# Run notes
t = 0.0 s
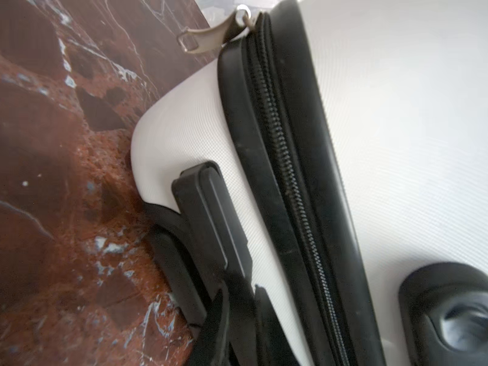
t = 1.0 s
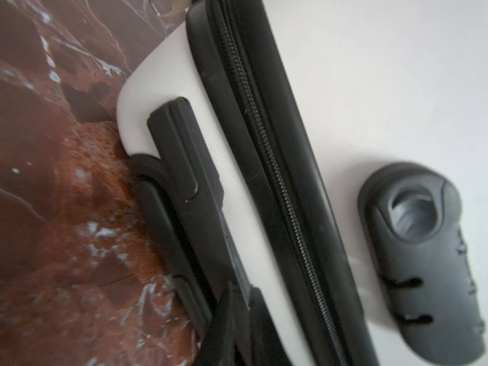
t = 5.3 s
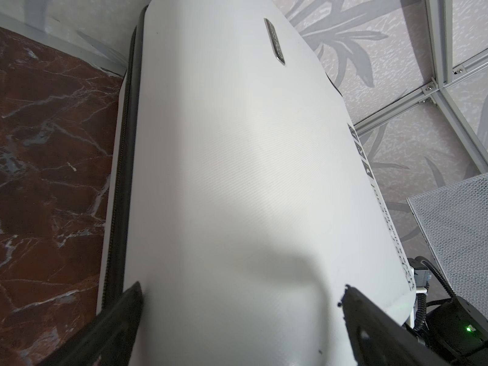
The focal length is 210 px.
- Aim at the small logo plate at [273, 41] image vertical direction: Up.
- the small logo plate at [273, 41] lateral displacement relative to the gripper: Right 0.031m.
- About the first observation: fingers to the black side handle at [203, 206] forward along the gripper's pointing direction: 0.012m.
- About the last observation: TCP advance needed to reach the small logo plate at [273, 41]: 0.154m.
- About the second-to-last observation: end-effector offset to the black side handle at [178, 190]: Left 0.031m, then up 0.038m, then forward 0.029m.
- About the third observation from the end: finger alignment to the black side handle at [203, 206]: Left 0.015m, then up 0.040m.
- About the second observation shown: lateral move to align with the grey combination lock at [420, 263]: Right 0.068m.
